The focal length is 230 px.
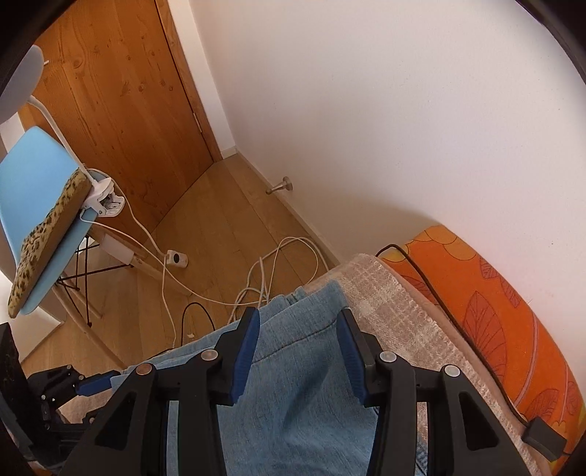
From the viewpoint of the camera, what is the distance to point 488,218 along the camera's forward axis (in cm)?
15.3

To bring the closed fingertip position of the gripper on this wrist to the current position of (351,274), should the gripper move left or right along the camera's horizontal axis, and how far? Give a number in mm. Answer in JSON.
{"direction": "right", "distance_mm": 50}

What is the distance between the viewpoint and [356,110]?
0.813 ft

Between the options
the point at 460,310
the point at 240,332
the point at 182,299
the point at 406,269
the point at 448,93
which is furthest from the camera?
the point at 182,299

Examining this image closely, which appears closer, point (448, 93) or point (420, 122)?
point (448, 93)

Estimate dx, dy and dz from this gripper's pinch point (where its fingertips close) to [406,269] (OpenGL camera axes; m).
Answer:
(0.107, 0.021, -0.074)

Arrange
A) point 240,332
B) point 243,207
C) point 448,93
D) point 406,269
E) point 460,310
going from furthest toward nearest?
point 243,207, point 406,269, point 460,310, point 448,93, point 240,332

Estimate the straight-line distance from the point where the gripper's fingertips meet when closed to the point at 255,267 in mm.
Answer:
624

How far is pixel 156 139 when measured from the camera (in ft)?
2.898

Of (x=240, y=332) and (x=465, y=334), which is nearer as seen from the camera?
(x=240, y=332)

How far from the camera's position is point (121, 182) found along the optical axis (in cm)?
78.4

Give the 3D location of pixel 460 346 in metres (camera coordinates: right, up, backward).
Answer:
(0.135, -0.077, -0.138)

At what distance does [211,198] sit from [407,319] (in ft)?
3.500

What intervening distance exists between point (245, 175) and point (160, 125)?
21.44 inches

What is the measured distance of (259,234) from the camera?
0.827m

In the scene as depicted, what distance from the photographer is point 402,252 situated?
21.6 cm

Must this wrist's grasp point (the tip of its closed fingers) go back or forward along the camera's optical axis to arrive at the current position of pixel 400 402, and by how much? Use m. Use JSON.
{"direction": "back", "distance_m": 0.079}

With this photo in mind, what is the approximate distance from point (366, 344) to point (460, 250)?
7.66 inches

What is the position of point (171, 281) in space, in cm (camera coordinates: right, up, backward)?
(-40.5, -9.3, -66.0)

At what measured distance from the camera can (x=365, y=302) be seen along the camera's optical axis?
0.183 metres

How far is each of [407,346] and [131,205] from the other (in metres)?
1.180

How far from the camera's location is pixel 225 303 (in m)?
0.682

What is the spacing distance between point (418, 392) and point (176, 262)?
2.639 ft

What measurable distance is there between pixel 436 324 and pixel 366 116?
9.75 inches

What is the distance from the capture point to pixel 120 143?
0.704m

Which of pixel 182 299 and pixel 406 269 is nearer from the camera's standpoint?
pixel 406 269

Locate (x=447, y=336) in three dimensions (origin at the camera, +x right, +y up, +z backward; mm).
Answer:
(124, -68, -146)
